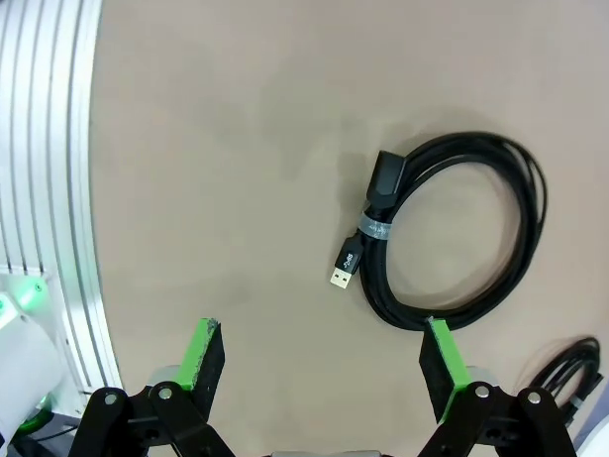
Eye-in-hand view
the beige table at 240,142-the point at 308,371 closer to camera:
the beige table at 240,142
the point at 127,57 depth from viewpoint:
18.6 cm
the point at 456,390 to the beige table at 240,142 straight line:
17.5 cm
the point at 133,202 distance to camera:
21.2 cm
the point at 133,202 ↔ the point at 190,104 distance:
7.2 cm
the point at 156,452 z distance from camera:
28.0 cm
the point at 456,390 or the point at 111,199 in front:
the point at 456,390
